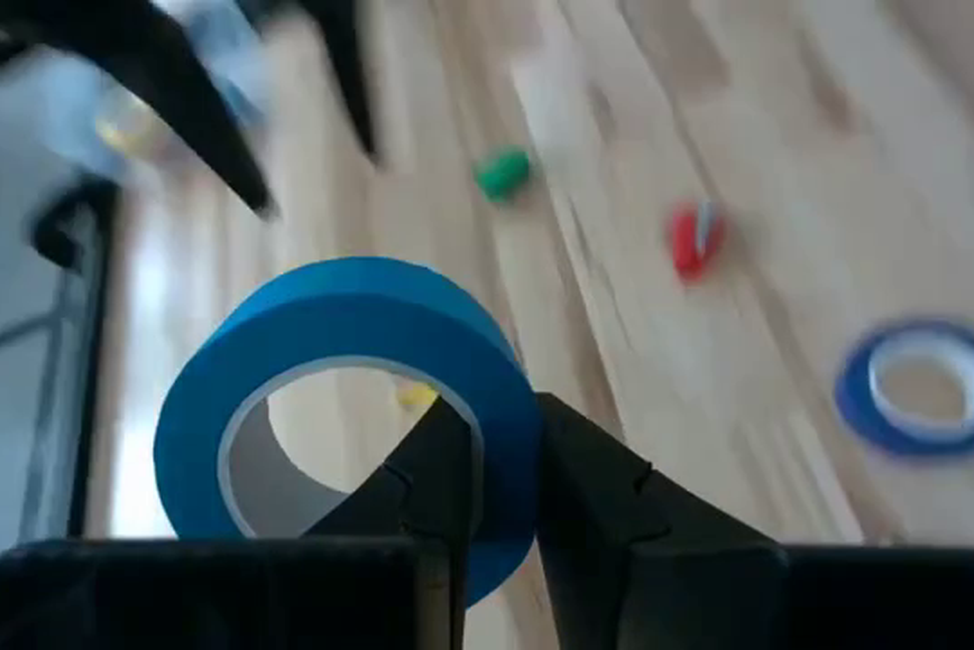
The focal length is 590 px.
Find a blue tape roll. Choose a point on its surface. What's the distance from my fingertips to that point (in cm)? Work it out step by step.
Where the fingertips would meet: pixel (500, 432), depth ≈ 11.0 cm
Blue tape roll: pixel (940, 342), depth ≈ 25.8 cm
Ahead = object depth - fingertip depth = 25.8 - 11.0 = 14.8 cm
Right of the fingertips ≈ 21.1 cm
Down from the fingertips ≈ -1.4 cm
Distance = √(ahead² + right² + down²) = √(14.8² + 21.1² + (-1.4)²) = 25.8 cm
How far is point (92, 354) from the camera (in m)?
0.509
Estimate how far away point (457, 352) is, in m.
0.086
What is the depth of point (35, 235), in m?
0.570
